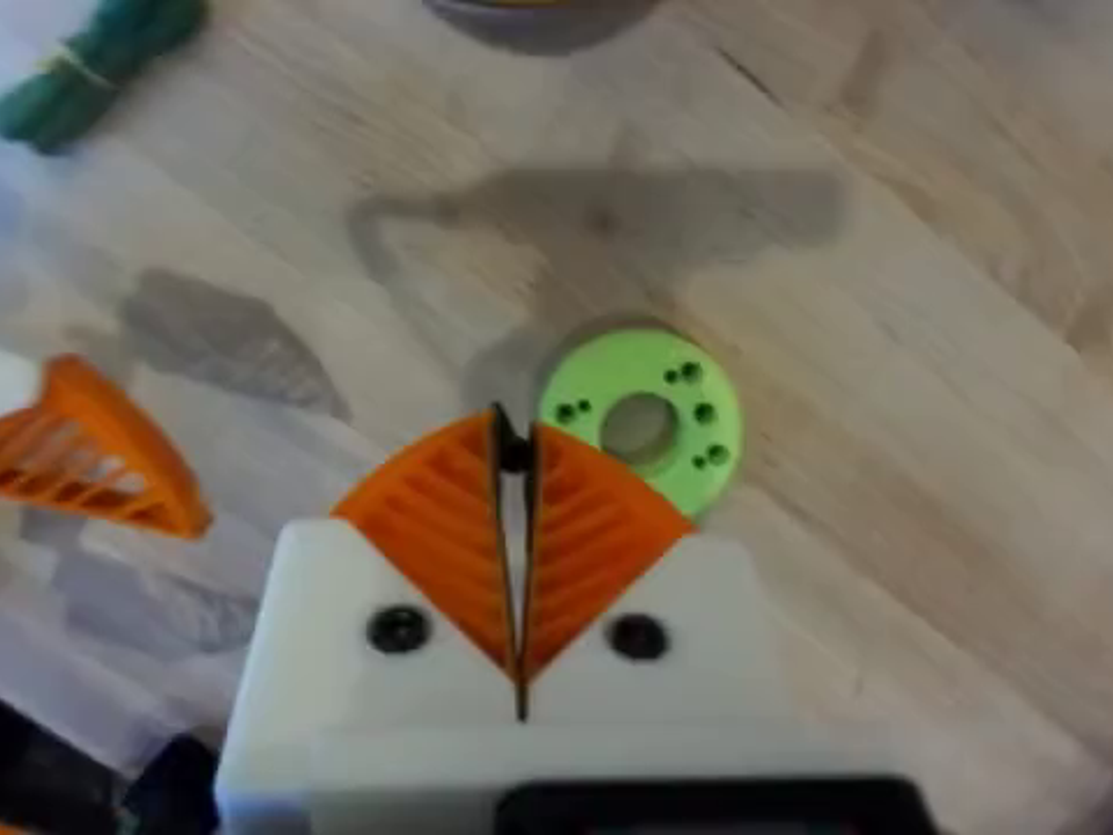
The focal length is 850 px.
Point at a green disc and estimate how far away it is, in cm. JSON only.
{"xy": [631, 369], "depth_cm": 36.4}
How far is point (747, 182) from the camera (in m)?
0.367
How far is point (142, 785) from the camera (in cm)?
40.3
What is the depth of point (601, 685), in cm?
12.7
